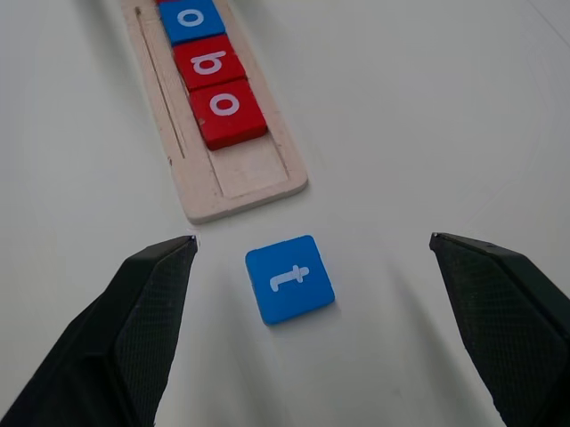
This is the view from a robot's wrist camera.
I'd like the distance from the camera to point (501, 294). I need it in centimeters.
about 7.2 cm
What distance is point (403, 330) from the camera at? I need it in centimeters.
about 15.7 cm
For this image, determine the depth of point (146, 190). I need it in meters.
about 0.167 m
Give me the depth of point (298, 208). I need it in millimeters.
about 172 mm
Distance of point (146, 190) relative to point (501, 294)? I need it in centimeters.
about 14.7 cm
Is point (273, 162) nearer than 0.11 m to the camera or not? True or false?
false
